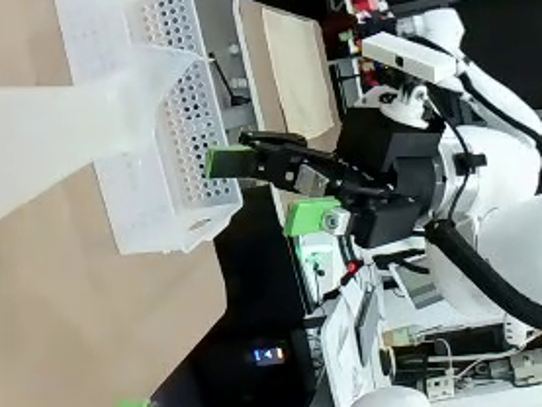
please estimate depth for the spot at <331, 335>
About 191.5 cm.
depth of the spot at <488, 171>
About 57.2 cm.
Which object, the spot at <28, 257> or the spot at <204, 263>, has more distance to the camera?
The spot at <204, 263>.
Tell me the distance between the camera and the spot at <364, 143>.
About 52.1 cm.
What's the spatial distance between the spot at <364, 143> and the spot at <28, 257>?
About 28.2 cm.
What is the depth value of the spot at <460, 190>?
About 55.3 cm.
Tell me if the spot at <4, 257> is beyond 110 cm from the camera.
No.
